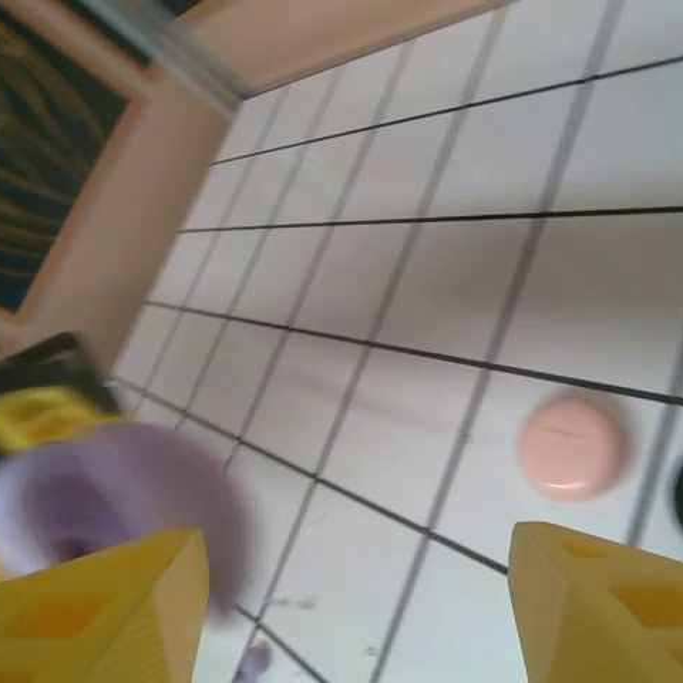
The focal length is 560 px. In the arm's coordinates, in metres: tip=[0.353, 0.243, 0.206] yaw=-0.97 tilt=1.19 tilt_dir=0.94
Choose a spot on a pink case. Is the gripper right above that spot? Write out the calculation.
Pink case: pixel (574, 446)
Spot straight below the gripper: (681, 651)
Error right in the image: about -0.013 m
Error up in the image: about 0.083 m
Image right, in the arm's axes = (cos(yaw), sin(yaw)) = (cos(-0.97), sin(-0.97)) = (0.565, -0.825)
Image up, in the arm's axes = (-sin(yaw), cos(yaw)) = (0.825, 0.565)
Move = error right * image right + error up * image up = -0.013 * (0.565, -0.825) + 0.083 * (0.825, 0.565) = (0.061, 0.058) m
Target = tip + move = (0.353, 0.243) + (0.061, 0.058) = (0.414, 0.301) m
Distance to move = sqrt(0.061^2 + 0.058^2) = 0.084 m
Lined up (within 0.02 m)? 0.084 >= 0.02, so no
